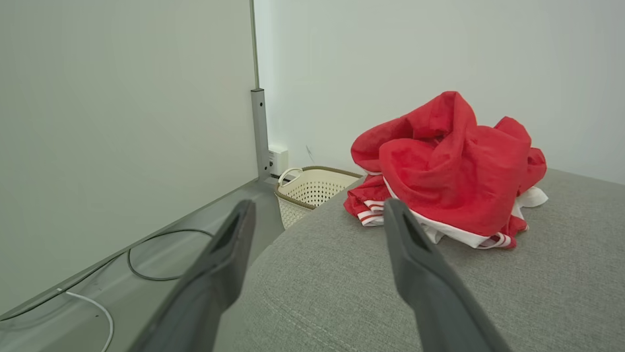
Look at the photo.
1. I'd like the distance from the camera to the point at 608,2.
51.3 cm
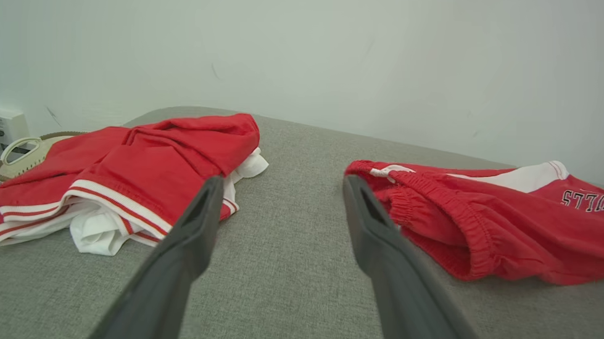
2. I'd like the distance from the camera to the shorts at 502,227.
22.9 cm
